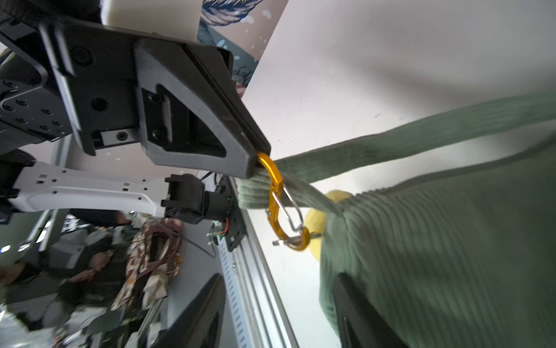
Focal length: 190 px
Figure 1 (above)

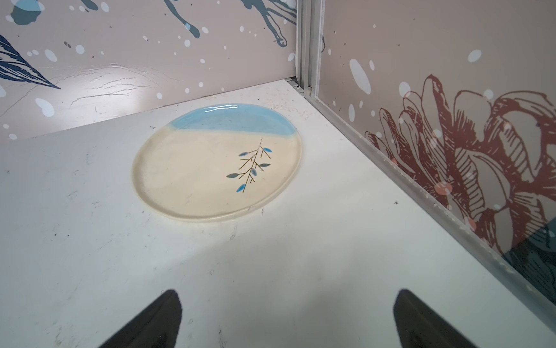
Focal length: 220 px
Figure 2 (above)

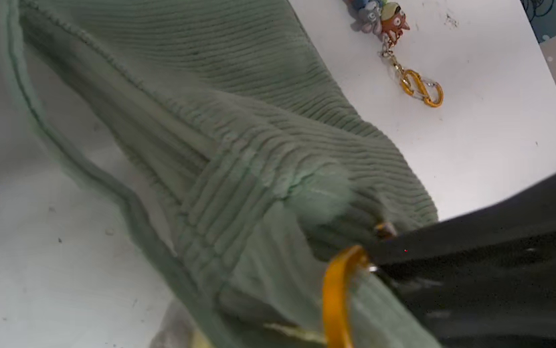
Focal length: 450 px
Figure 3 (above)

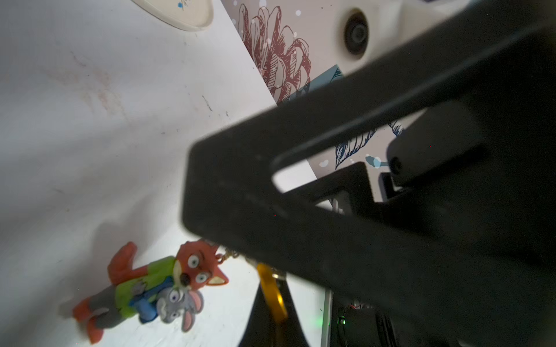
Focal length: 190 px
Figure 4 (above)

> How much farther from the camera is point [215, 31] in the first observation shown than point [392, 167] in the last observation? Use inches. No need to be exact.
18 inches
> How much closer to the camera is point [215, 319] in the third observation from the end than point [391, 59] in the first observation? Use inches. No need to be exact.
4 inches
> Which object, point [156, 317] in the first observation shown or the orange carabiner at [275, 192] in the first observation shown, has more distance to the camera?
point [156, 317] in the first observation shown
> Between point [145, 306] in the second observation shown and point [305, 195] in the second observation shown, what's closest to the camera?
point [145, 306] in the second observation shown
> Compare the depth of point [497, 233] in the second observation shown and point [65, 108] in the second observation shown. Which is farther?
point [65, 108] in the second observation shown
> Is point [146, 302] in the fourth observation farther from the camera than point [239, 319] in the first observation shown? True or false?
false
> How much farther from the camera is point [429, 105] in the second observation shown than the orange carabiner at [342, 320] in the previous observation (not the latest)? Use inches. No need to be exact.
7 inches
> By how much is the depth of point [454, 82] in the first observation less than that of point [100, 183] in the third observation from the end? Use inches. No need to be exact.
3 inches
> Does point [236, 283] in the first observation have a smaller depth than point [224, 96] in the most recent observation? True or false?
false
